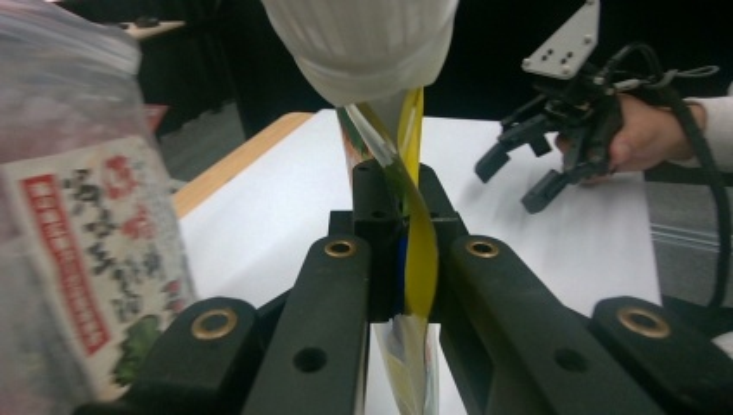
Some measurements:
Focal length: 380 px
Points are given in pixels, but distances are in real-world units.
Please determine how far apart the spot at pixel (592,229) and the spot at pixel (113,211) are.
That's roughly 406mm.
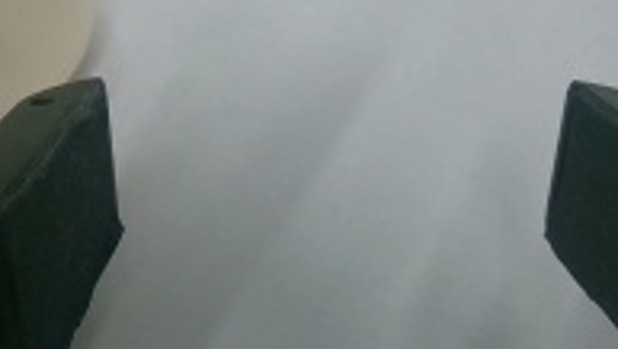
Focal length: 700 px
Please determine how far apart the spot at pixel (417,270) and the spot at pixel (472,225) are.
That's roughly 13mm.
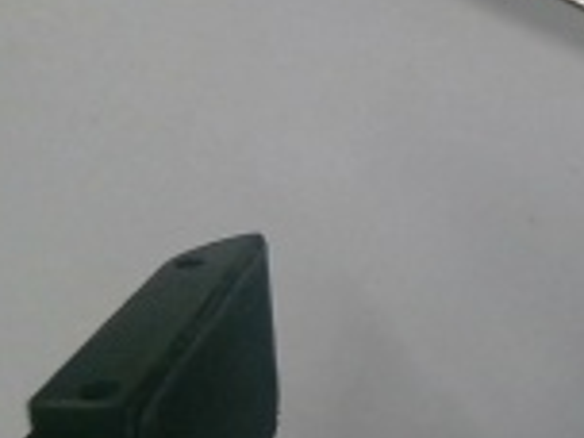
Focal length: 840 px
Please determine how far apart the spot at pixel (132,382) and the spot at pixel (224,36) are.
That's roughly 125mm.
